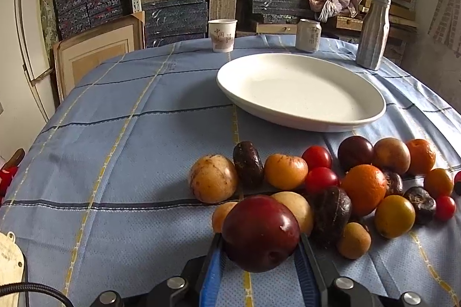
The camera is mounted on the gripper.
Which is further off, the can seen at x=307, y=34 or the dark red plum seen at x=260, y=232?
the can
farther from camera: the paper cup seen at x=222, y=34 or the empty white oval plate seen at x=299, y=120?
the paper cup
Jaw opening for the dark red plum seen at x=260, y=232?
37 mm
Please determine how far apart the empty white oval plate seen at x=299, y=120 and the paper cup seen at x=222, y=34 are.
397 mm
